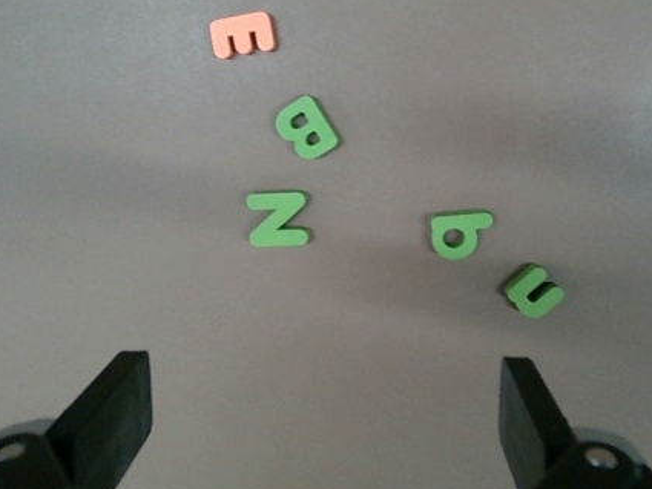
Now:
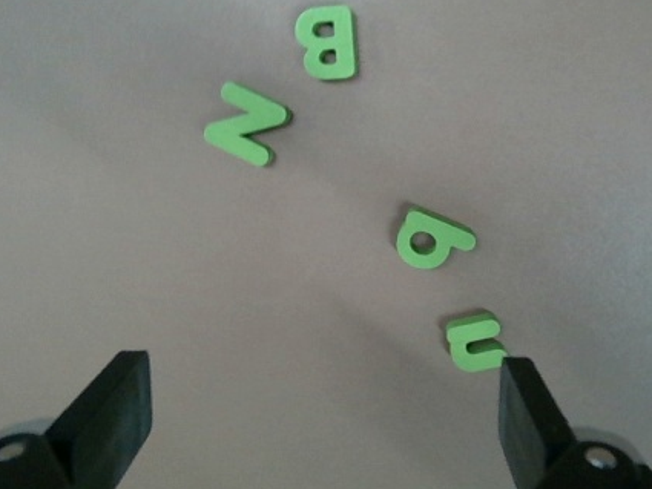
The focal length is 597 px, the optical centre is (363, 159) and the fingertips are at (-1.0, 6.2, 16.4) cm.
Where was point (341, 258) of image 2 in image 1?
[398, 280]
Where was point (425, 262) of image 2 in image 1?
[463, 251]
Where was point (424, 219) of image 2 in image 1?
[446, 220]
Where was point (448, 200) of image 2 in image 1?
[456, 196]
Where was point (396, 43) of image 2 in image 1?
[357, 103]
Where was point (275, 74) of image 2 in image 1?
[279, 170]
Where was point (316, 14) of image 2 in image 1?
[288, 112]
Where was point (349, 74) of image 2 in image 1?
[334, 143]
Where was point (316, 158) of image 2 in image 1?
[343, 217]
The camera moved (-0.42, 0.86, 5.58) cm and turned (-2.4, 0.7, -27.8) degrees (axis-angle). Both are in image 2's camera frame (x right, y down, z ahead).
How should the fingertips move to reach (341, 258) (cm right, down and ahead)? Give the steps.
Match in image 1: (398, 280)
Lens distortion: small
With the camera's turn undone = (398, 280) rotated by (2.4, -0.7, 27.8) degrees = (337, 256)
Parallax in x = 337 - 341 = -4 px, too small to triangulate
Estimated depth ≈ 27.7 cm
Right of the camera = (x - centre x) · depth / focal length = (341 - 363) · 27.7 / 597 = -1.0 cm
Down from the camera = (y - centre y) · depth / focal length = (258 - 159) · 27.7 / 597 = 4.6 cm
Offset = (right, down, depth) - fingertips = (-1.0, 4.6, 27.7) - (-1.0, 6.2, 16.4) = (0.0, -1.6, 11.3) cm
Would the fingertips close on that exact spot? no
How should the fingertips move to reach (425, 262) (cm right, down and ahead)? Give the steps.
Match in image 1: (463, 251)
Lens distortion: small
With the camera's turn undone = (463, 251) rotated by (2.4, -0.7, 27.8) degrees = (407, 260)
Parallax in x = 407 - 425 = -18 px
Pixels from centre = 407 - 363 = 44 px
Depth = (focal length · move right - pixels from centre · move ahead) / parallax = (597 · (-0.42) - 44 · 5.58) / (-18) = (-250.74 - 245.52) / (-18) = -496.26 / (-18) = 27.6 cm
Right of the camera = (x - centre x) · depth / focal length = (425 - 363) · 27.6 / 597 = 2.9 cm
Down from the camera = (y - centre y) · depth / focal length = (262 - 159) · 27.6 / 597 = 4.8 cm
Offset = (right, down, depth) - fingertips = (2.9, 4.8, 27.6) - (-1.0, 6.2, 16.4) = (3.9, -1.4, 11.2) cm
Would the fingertips close on that exact spot? no
